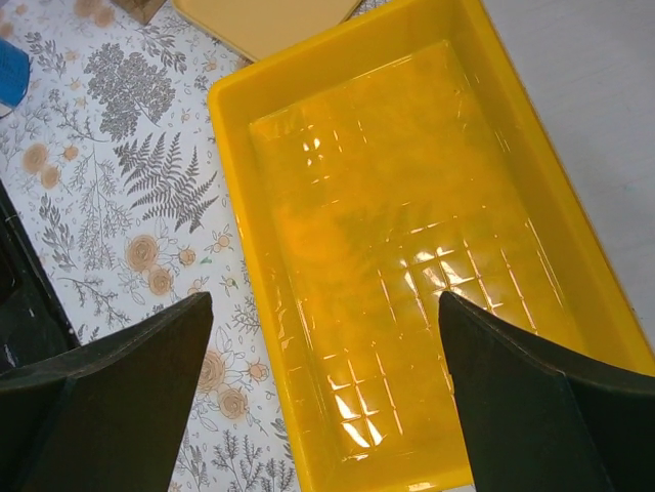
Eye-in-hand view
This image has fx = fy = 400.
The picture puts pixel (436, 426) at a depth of 32.5 centimetres.
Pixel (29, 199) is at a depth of 48.9 centimetres.
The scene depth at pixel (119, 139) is 47.0 centimetres.
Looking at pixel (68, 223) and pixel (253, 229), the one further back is pixel (68, 223).
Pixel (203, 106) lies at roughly 44.8 centimetres from the camera.
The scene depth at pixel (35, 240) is 47.5 centimetres.
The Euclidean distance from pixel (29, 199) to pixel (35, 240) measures 5.6 centimetres.
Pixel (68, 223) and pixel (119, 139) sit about 11.5 centimetres from each other.
